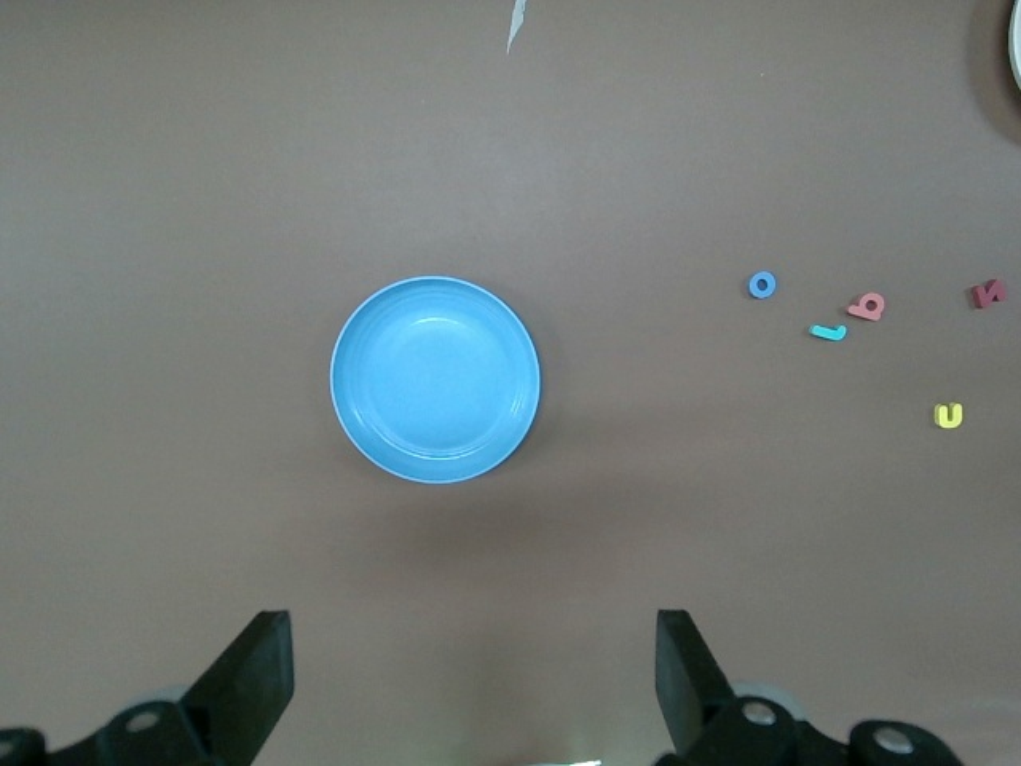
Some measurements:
- Please work out how wide the blue plate is. Give it in cm. Leave out the unit.
= 20
- What is the depth value of the blue plate in cm? Leave out the unit.
= 60
